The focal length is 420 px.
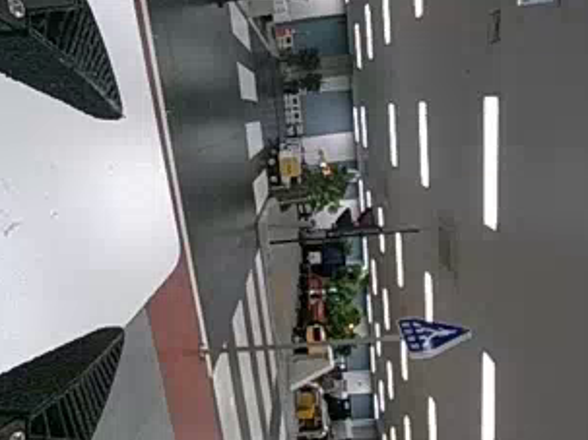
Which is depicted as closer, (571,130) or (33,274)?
(33,274)

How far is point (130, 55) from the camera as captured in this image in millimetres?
521

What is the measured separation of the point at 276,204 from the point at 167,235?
322.44 inches

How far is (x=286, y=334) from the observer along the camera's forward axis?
8533 millimetres

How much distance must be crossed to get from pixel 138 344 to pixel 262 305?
13.764 ft

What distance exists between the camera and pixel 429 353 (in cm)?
288.4

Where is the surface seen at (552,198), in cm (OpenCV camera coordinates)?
(186.8, -15.4, 305.0)

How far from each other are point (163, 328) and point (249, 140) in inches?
186.51

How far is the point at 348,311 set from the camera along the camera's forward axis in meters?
11.405

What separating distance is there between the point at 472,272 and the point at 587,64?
9.263 ft

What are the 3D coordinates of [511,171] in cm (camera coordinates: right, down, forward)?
(188.7, -42.1, 366.3)

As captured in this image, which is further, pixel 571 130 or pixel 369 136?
pixel 369 136

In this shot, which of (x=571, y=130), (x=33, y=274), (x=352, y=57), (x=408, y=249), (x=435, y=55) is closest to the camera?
(x=33, y=274)

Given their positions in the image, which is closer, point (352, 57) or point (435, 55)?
point (435, 55)

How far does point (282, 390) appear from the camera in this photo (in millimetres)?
7359

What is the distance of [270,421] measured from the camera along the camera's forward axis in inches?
237.18

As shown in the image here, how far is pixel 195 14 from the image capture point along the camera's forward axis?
13.705ft

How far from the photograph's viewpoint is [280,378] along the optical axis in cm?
716.3

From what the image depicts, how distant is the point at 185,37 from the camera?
149.34 inches

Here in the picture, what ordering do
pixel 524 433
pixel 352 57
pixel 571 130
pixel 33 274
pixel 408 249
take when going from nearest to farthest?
pixel 33 274 < pixel 571 130 < pixel 524 433 < pixel 408 249 < pixel 352 57

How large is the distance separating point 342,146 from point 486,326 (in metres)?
8.162

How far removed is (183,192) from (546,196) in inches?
108.41

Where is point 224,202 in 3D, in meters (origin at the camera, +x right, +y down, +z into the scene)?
(-0.775, -0.193, 4.671)
